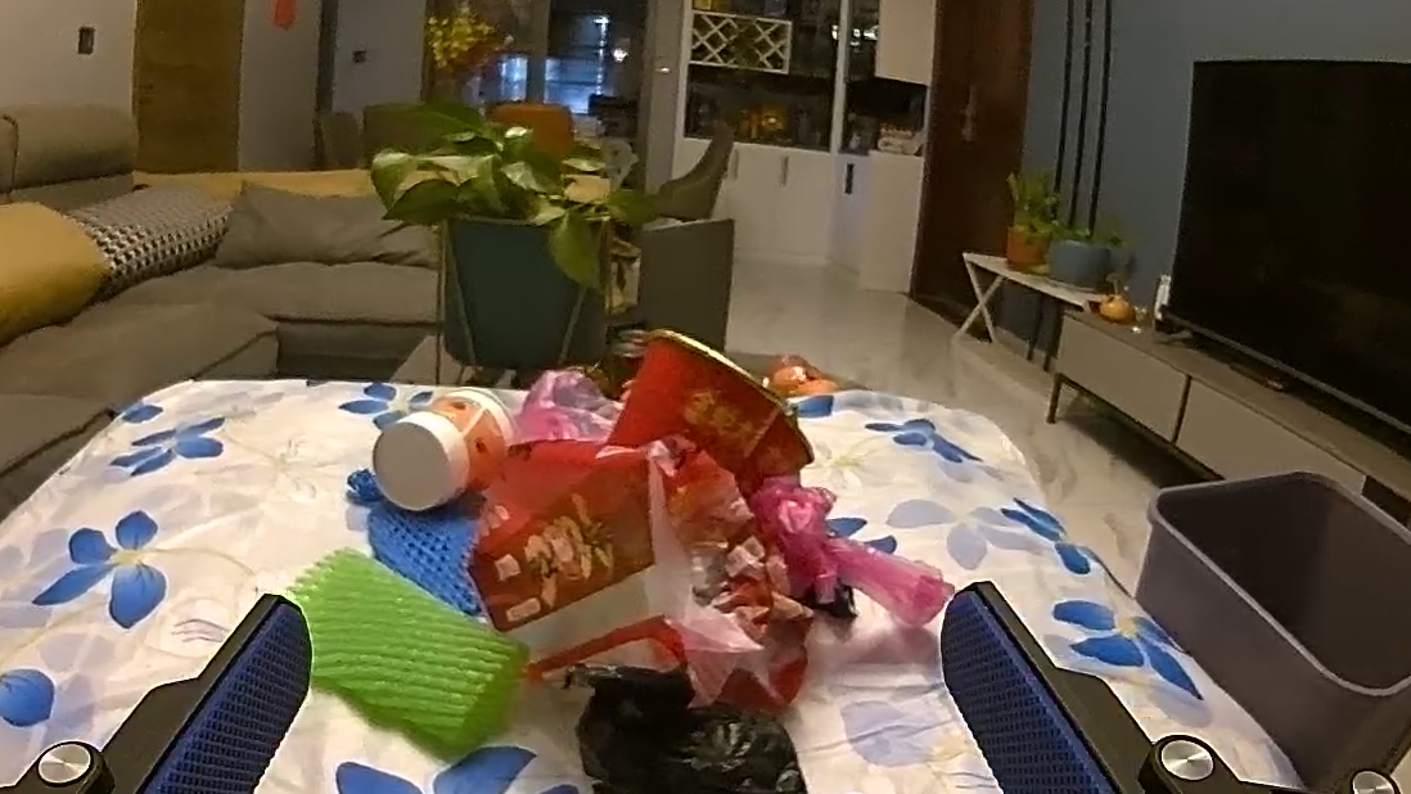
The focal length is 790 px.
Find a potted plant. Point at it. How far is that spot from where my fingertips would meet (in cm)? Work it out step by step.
Where the fingertips would meet: pixel (627, 590), depth: about 13.1 cm
Potted plant: pixel (532, 224), depth: about 72.3 cm
Ahead = object depth - fingertip depth = 72.3 - 13.1 = 59.2 cm
Right of the fingertips: about -9.0 cm
Down from the fingertips: about -18.7 cm
Straight-line distance = sqrt(ahead^2 + right^2 + down^2) = sqrt(59.2^2 + (-9.0)^2 + (-18.7)^2) = 62.7 cm
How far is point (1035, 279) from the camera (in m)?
2.564
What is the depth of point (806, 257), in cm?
513.3
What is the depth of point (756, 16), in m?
4.741
